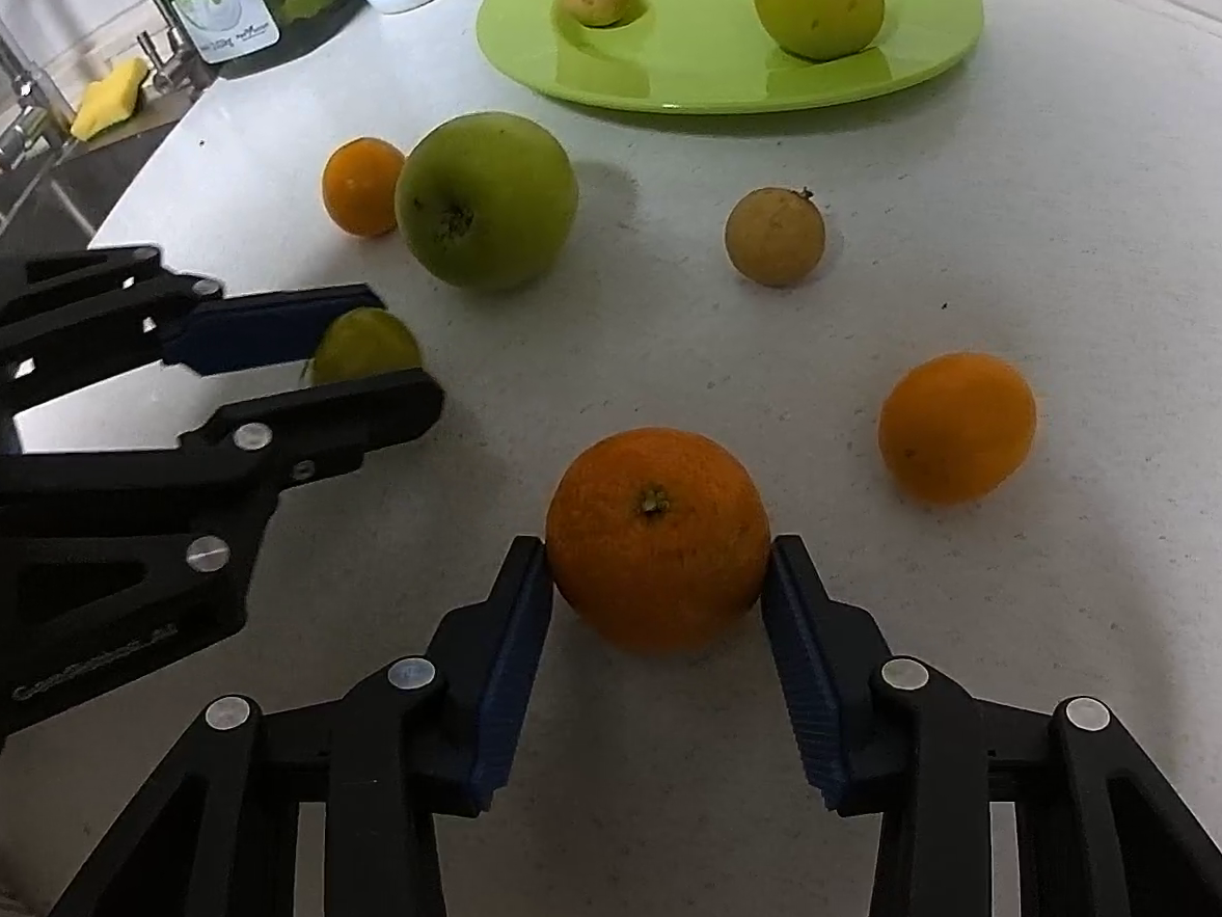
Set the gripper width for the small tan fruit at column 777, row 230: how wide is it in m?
0.026m.
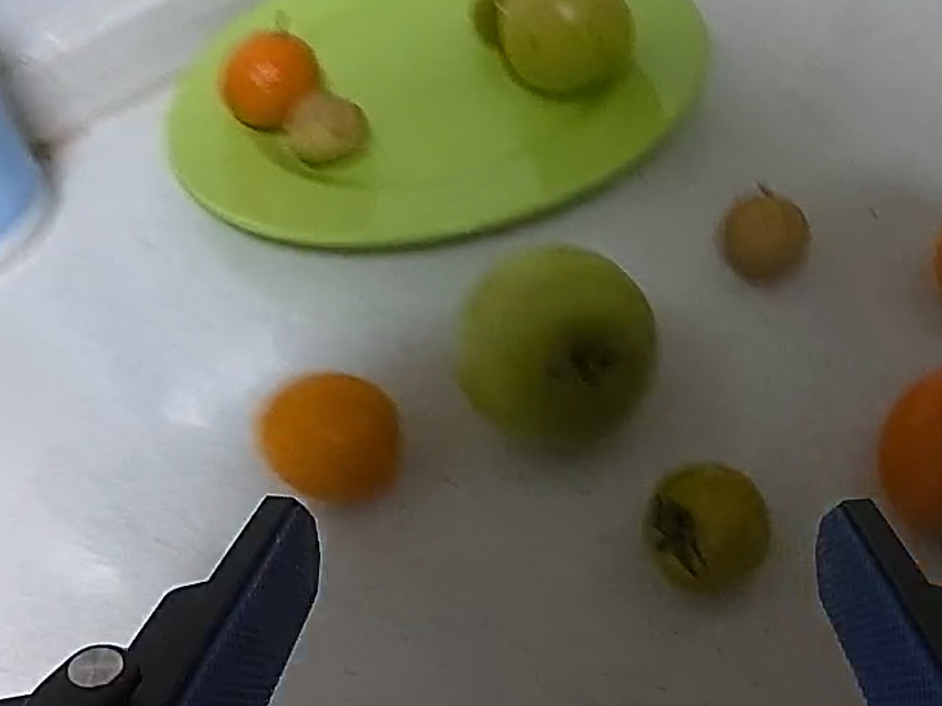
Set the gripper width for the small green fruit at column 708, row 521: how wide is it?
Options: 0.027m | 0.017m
0.027m
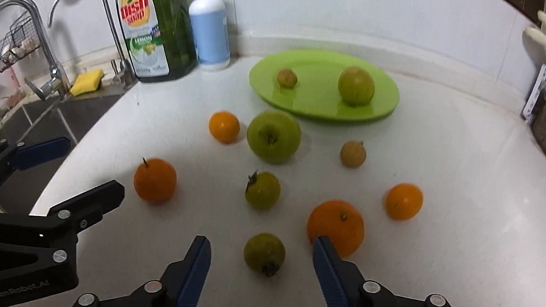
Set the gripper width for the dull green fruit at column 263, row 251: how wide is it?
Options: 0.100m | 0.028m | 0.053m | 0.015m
0.028m
